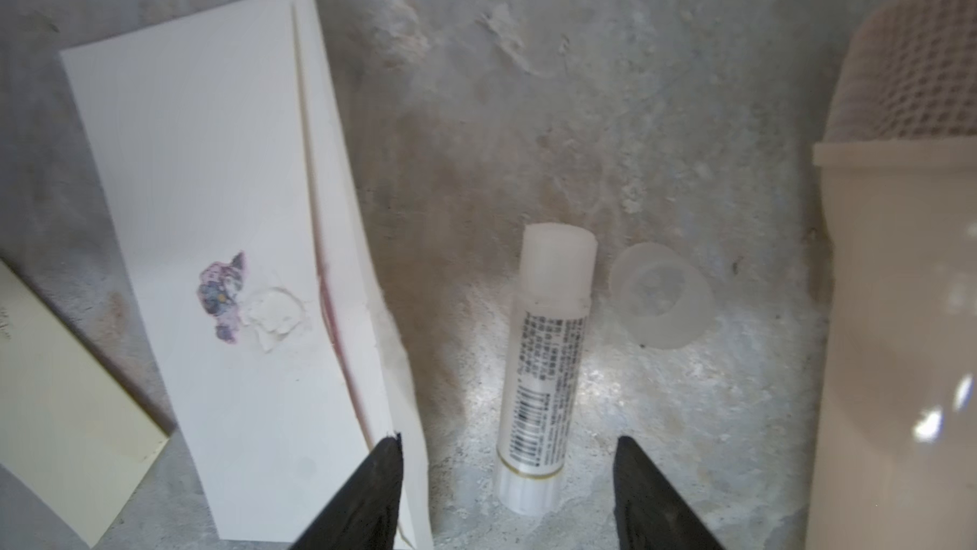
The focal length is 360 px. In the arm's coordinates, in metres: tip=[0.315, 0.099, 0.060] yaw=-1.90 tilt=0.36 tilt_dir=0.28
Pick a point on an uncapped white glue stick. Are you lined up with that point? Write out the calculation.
Uncapped white glue stick: at (539, 351)
Where the gripper would land: (512, 400)
Error right in the picture: about 0.008 m
Error up in the picture: about 0.017 m
Picture right, in the arm's axes = (cos(yaw), sin(yaw)) = (cos(-1.90), sin(-1.90)) = (-0.323, -0.946)
Picture up, in the arm's axes = (-sin(yaw), cos(yaw)) = (0.946, -0.323)
Move = error right * picture right + error up * picture up = 0.008 * (-0.323, -0.946) + 0.017 * (0.946, -0.323) = (0.013, -0.013) m
Goal = tip + move = (0.315, 0.099) + (0.013, -0.013) = (0.328, 0.086) m
Distance to move = sqrt(0.013^2 + (-0.013)^2) = 0.018 m
Lined up (within 0.02 m)? 0.018 < 0.02, so yes
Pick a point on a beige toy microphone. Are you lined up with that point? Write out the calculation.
Beige toy microphone: at (924, 295)
Where the gripper would land: (512, 400)
Error right in the picture: about 0.096 m
Error up in the picture: about 0.042 m
Picture right, in the arm's axes = (cos(yaw), sin(yaw)) = (cos(-1.90), sin(-1.90)) = (-0.323, -0.946)
Picture up, in the arm's axes = (-sin(yaw), cos(yaw)) = (0.946, -0.323)
Move = error right * picture right + error up * picture up = 0.096 * (-0.323, -0.946) + 0.042 * (0.946, -0.323) = (0.009, -0.104) m
Goal = tip + move = (0.315, 0.099) + (0.009, -0.104) = (0.324, -0.005) m
Distance to move = sqrt(0.009^2 + (-0.104)^2) = 0.104 m
Lined up (within 0.02 m)? 0.104 >= 0.02, so no
